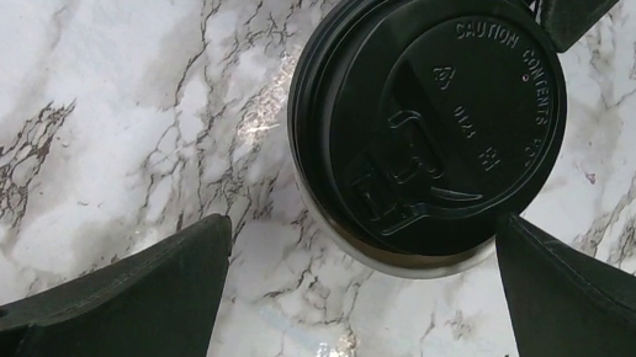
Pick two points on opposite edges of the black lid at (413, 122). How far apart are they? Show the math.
True size ≈ 8.2 cm
Endpoints: (326, 210), (527, 10)
Apparent size = √((527 − 326)² + (210 − 10)²) = 284 px
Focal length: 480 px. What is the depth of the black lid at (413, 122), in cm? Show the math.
Distance = focal length × true size ÷ apparent size = 480 × 8.2 ÷ 284 = 13.9 cm
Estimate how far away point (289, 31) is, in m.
0.27
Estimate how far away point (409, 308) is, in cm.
27.1
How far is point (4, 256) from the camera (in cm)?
21.8
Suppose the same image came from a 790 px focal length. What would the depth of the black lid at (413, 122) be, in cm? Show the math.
Distance = focal length × true size ÷ apparent size = 790 × 8.2 ÷ 284 = 22.8 cm
